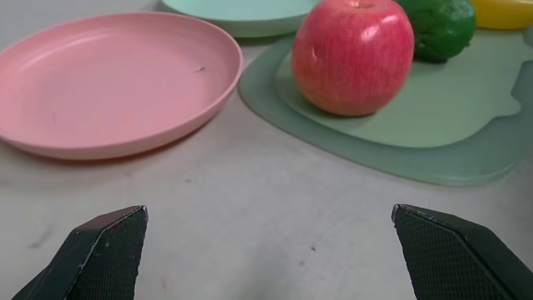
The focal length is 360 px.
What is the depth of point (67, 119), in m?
0.252
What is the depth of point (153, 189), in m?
0.212
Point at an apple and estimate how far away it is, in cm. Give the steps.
Pixel: (353, 46)
Edge pixels: (294, 43), (410, 65)
Span in the image = √((410 - 294)² + (65 - 43)²) = 118 px
Actual span ≈ 7.3 cm
Distance = focal length × actual span / span in the image = 360 × 7.3 / 118 = 22.3 cm
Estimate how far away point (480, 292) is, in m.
0.065
